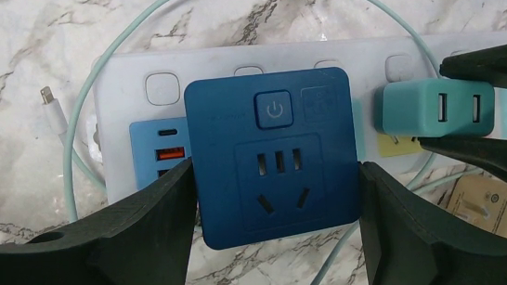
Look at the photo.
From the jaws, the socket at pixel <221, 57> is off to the left as seen in the photo.
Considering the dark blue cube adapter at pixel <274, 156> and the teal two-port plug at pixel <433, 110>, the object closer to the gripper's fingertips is the dark blue cube adapter.
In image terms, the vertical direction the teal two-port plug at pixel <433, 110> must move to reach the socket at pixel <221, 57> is up.
